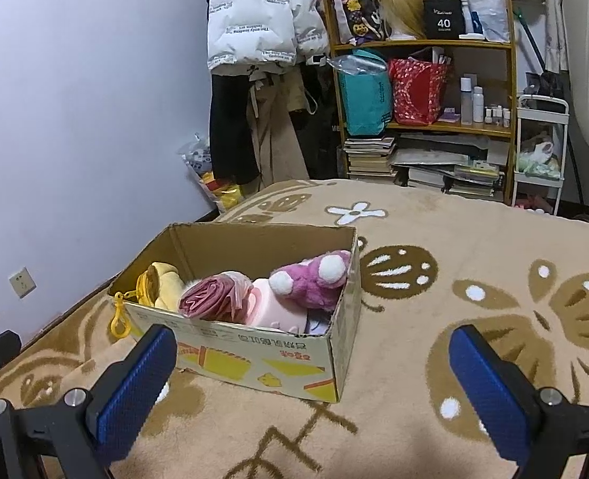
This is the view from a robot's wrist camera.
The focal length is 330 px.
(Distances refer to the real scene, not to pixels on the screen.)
Next, the distance between the spot at (588, 168) and the spot at (343, 62).
approximately 1124 millimeters

The spot at (523, 153) and the spot at (51, 95): distance?
approximately 1699 millimeters

I'd like the distance from the camera to the spot at (588, 168).
approximately 926 millimeters

